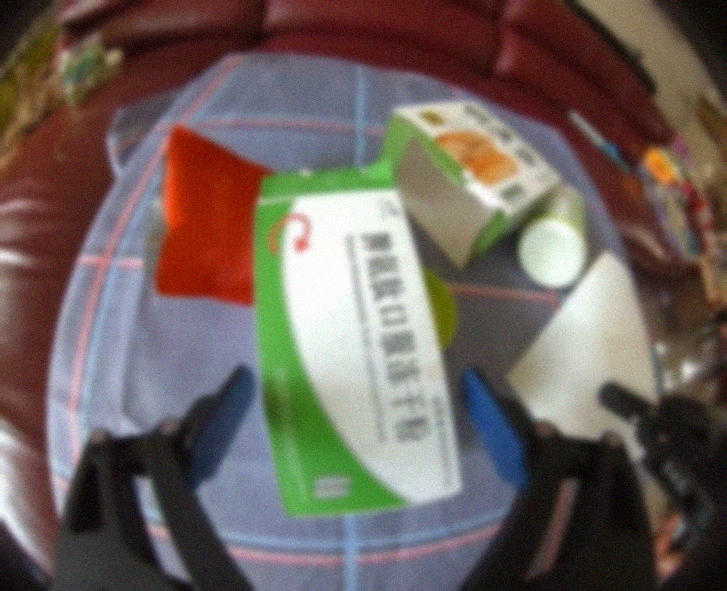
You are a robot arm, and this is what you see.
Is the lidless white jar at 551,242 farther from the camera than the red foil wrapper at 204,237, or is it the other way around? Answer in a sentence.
The lidless white jar, it's more distant.
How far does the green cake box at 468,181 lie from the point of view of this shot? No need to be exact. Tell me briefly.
0.13 m.
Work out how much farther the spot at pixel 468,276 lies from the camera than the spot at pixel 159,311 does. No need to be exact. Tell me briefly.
Estimated 0.04 m.
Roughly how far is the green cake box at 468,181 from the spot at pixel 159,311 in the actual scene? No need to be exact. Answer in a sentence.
They're about 0.19 m apart.
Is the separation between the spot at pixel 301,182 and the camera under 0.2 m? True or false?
True.
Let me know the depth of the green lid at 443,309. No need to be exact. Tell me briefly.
Estimated at 0.16 m.
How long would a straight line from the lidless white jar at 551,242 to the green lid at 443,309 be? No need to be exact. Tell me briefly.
Best guess: 0.10 m.
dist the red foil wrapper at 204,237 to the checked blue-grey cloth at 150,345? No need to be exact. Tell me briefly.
About 0.07 m apart.
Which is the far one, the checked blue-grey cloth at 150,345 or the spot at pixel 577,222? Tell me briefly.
Farther: the spot at pixel 577,222
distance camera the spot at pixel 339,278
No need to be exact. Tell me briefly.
0.11 m, roughly.
